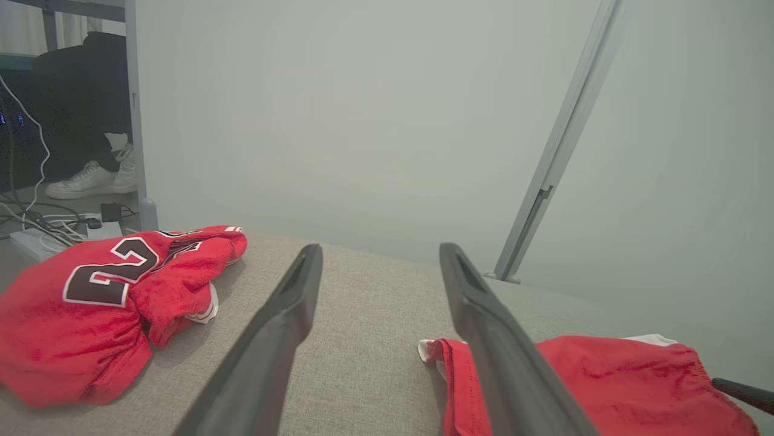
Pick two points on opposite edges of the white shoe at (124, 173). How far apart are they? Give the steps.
True size: about 18.9 cm
Edge pixels: (124, 149), (124, 193)
Apparent size = 193 - 149 = 44 px
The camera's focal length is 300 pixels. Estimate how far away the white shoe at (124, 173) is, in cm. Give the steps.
Distance = focal length * true size / apparent size = 300 * 18.9 / 44 = 128.9 cm
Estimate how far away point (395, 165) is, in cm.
71.0
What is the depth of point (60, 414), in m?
0.188
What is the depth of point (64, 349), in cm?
19.6
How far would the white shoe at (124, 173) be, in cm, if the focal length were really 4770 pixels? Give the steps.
Distance = focal length * true size / apparent size = 4770 * 18.9 / 44 = 2048.9 cm
